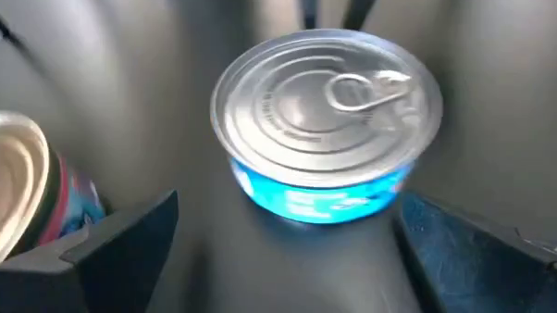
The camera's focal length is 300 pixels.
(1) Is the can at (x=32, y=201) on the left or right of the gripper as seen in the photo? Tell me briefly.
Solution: The can at (x=32, y=201) lies to the gripper's left.
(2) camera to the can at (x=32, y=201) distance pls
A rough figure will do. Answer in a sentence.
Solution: The distance from the camera to the can at (x=32, y=201) comes out to 9 cm.
